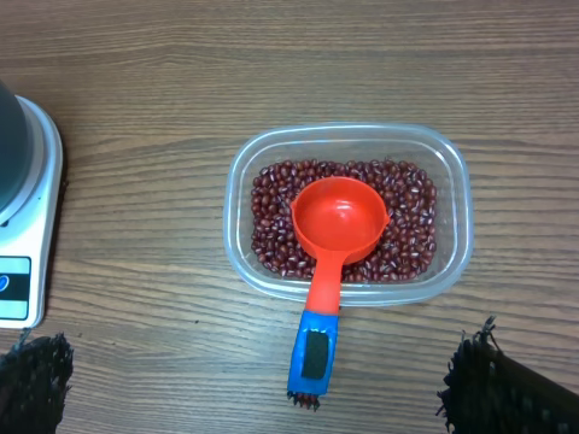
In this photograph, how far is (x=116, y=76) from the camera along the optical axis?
1.282 feet

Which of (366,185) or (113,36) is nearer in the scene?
(366,185)

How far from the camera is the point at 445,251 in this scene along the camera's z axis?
0.269 m

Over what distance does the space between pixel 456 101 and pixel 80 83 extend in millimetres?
368

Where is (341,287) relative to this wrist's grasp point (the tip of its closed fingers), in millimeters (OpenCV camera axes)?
(40, 11, 159)

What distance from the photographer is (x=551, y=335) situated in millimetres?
300

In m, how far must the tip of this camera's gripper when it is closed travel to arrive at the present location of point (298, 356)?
0.140

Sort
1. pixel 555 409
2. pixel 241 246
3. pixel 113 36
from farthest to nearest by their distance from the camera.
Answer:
pixel 113 36 > pixel 241 246 > pixel 555 409

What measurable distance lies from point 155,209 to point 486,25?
0.345 metres

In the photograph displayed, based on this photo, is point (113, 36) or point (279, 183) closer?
point (279, 183)

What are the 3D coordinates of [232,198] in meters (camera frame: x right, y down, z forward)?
(-0.040, -0.013, 0.269)

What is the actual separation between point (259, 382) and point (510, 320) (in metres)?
0.198

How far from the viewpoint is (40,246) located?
33.3 cm

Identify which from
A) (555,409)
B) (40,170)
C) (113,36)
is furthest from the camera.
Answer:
(113,36)

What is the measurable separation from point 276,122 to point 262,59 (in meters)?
0.069

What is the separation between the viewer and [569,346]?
0.298 m

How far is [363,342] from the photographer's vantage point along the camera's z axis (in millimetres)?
312

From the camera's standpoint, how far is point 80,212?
360 mm

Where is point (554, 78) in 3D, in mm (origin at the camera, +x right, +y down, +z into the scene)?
(225, -118, 345)

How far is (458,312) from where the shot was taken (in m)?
0.310

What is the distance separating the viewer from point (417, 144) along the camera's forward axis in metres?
0.275

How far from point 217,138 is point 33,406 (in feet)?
1.013

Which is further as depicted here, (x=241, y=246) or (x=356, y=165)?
(x=356, y=165)

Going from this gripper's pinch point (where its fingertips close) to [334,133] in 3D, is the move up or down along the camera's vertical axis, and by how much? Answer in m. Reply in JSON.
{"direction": "up", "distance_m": 0.093}

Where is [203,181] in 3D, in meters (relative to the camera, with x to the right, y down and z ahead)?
(-0.079, -0.033, 0.356)

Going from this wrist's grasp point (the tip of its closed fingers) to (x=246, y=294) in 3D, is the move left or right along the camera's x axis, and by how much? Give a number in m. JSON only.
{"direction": "left", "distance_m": 0.030}

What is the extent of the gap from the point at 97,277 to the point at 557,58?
0.449 m
